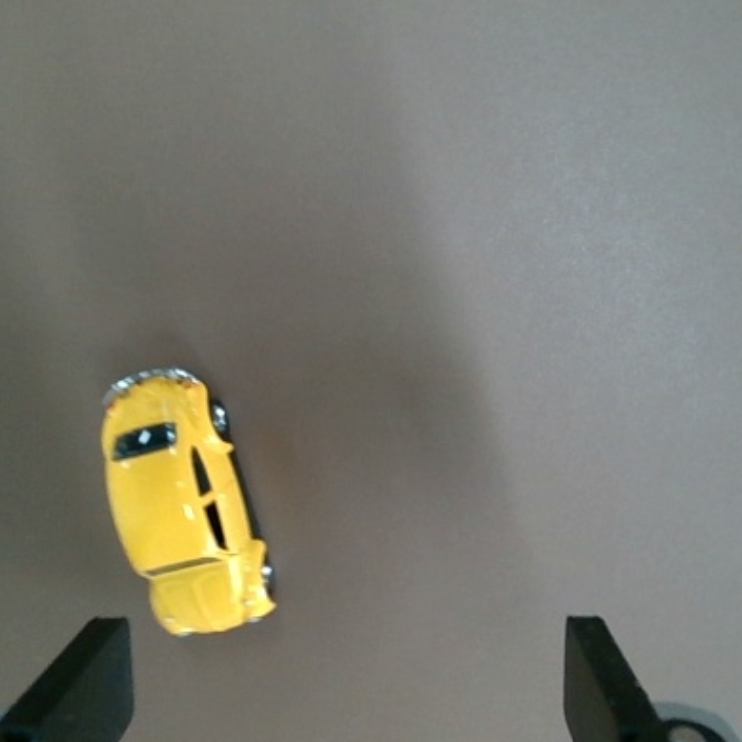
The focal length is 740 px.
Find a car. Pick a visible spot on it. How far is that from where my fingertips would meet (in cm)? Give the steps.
Where the fingertips would meet: pixel (349, 631), depth ≈ 16.4 cm
Car: pixel (187, 501), depth ≈ 27.4 cm
Ahead = object depth − fingertip depth = 27.4 − 16.4 = 11.0 cm
Right of the fingertips ≈ -6.7 cm
Down from the fingertips ≈ -0.7 cm
Distance = √(ahead² + right² + down²) = √(11.0² + (-6.7)² + (-0.7)²) = 12.9 cm
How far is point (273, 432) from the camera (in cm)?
30.2
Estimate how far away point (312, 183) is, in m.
0.286
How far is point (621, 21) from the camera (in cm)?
26.8
